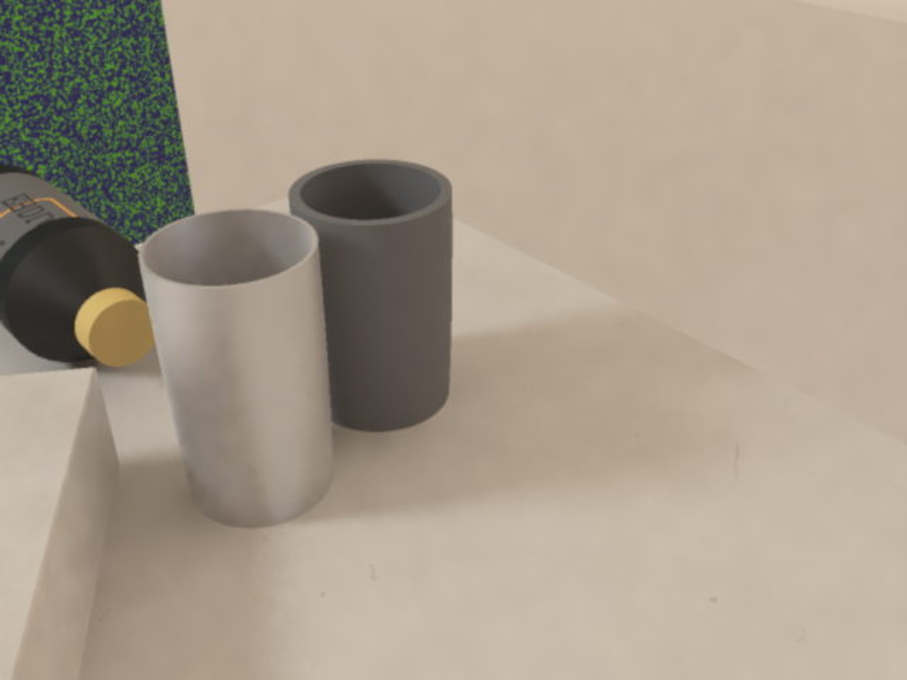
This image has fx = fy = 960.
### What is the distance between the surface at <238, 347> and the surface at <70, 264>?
about 13.8 centimeters

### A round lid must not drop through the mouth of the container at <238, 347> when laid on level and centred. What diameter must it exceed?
about 5.5 centimeters

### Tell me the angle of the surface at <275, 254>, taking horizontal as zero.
about 90°

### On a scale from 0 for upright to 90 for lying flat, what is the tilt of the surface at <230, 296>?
about 0°

